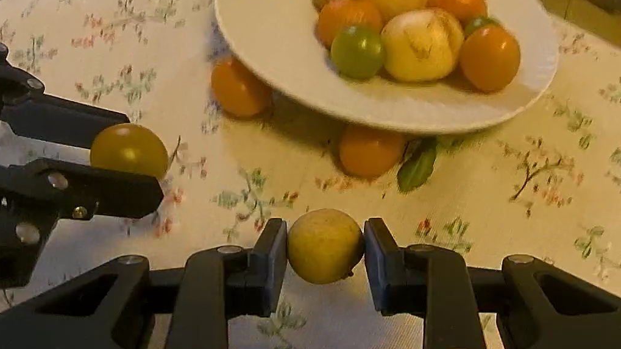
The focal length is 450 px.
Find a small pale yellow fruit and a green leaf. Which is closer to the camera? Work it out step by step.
Small pale yellow fruit: pixel (325, 246), depth ≈ 12.6 cm
Green leaf: pixel (417, 169), depth ≈ 22.7 cm
Compare the depths: 12.6 < 22.7
Answer: small pale yellow fruit
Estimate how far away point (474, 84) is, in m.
0.233
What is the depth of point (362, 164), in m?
0.219
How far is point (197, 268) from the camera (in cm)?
8.7
